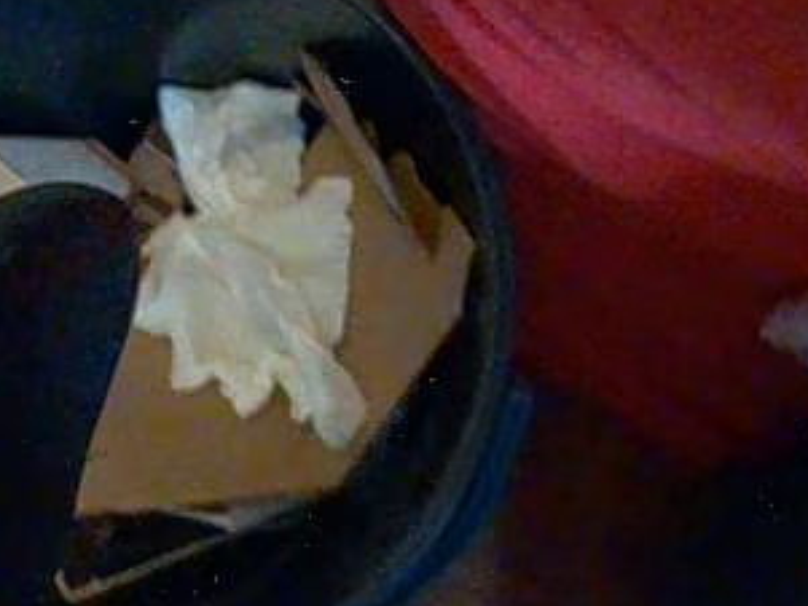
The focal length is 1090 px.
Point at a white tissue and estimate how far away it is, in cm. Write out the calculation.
Location: (245, 282)
Edges: (238, 84), (251, 413)
Apparent span = sqrt((251 - 238)^2 + (413 - 84)^2) = 329 px
Physical span ≈ 16.1 cm
Distance = focal length * physical span / apparent span = 1090 * 16.1 / 329 = 53.3 cm
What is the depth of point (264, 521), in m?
0.469
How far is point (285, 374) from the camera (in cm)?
47.6
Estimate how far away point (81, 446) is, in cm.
9.4
